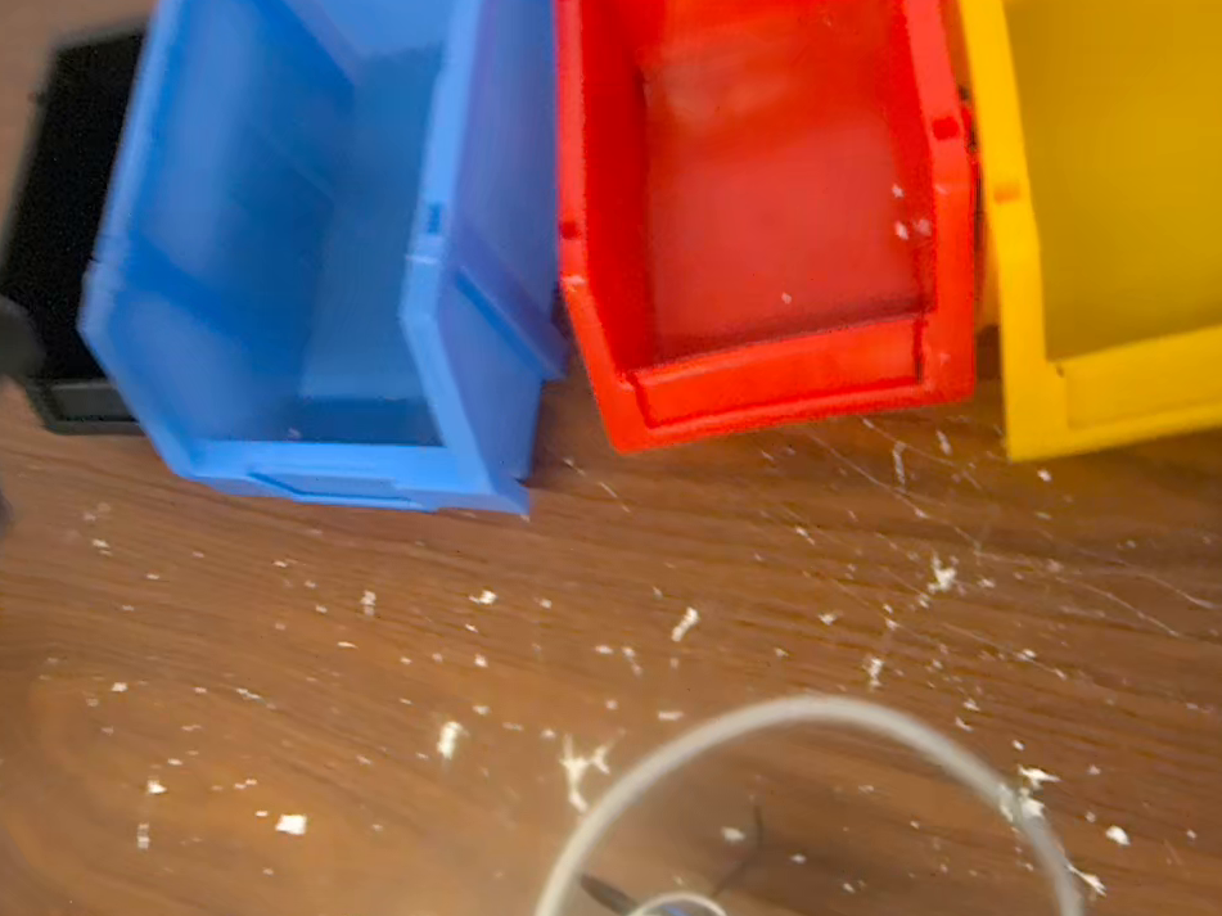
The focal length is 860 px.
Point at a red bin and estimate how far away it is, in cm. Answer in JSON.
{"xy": [770, 284], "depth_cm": 34.3}
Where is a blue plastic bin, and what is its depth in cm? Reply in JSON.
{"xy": [324, 274], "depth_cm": 43.9}
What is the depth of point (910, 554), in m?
0.30
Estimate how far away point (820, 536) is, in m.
0.32
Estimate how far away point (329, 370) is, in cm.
42.2
